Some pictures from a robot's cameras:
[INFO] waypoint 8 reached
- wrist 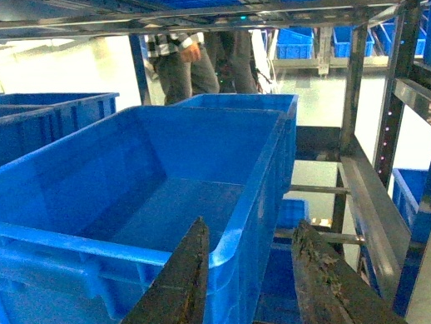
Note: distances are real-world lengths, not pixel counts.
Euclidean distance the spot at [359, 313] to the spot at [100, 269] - 9.7 inches
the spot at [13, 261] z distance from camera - 11.5 inches
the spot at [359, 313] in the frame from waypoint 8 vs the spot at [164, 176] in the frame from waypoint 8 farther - the spot at [164, 176] in the frame from waypoint 8
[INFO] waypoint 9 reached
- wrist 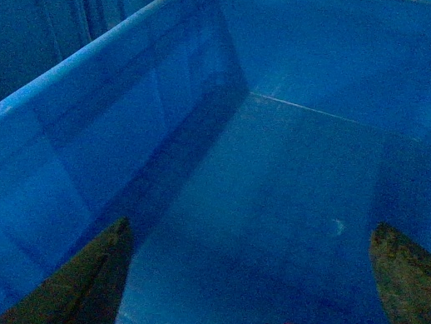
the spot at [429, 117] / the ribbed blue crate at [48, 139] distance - 15.9 inches
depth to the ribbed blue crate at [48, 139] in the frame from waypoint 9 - 10.2 inches
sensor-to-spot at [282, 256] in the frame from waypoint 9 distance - 12.8 inches
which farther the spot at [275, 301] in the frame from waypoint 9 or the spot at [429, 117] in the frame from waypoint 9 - the spot at [429, 117] in the frame from waypoint 9
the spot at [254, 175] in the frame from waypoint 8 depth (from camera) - 14.9 inches
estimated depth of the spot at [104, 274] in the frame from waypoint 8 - 10.6 inches
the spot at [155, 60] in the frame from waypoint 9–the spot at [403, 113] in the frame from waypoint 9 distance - 12.0 inches
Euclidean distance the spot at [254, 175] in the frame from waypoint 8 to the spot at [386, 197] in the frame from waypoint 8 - 17.3 inches
